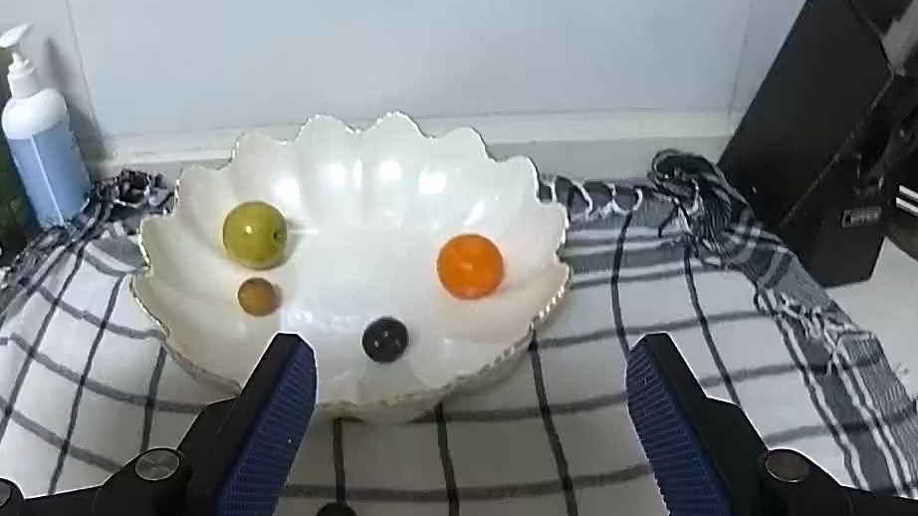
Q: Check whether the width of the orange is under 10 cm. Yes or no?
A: Yes
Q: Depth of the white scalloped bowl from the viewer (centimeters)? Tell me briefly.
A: Estimated at 49.0 cm.
